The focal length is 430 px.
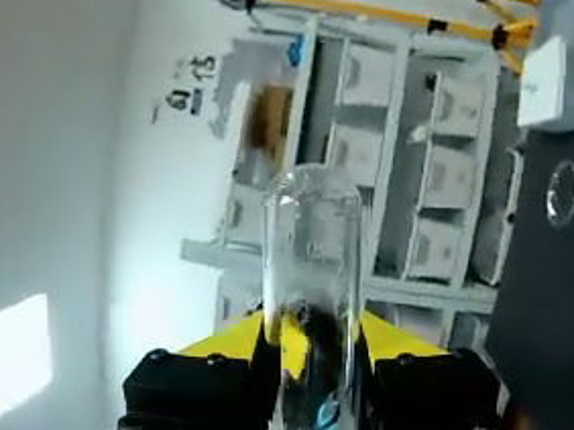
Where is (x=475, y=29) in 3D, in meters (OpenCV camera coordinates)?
(0.777, -0.751, 1.532)

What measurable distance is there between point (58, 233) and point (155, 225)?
2.046 ft

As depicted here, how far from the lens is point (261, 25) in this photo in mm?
2236

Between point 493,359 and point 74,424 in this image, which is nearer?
point 493,359

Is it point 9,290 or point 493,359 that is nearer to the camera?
point 493,359

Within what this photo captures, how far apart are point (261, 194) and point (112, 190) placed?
124.0 cm

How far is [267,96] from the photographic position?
82.53 inches

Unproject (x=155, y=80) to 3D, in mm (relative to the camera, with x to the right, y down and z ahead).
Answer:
(-824, -812, 2484)

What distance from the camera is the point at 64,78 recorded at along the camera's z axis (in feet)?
6.607

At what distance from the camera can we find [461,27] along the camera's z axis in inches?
60.38

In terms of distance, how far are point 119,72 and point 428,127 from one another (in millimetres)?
1925

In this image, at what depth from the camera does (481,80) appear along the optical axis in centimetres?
175.1

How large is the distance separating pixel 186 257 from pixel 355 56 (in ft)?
3.958

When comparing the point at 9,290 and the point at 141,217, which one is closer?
the point at 9,290

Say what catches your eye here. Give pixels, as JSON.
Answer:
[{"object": "test tube", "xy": [310, 380]}]

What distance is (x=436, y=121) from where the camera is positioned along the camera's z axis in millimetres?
1719

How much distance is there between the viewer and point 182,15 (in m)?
2.393

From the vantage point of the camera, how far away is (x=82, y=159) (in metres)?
2.353
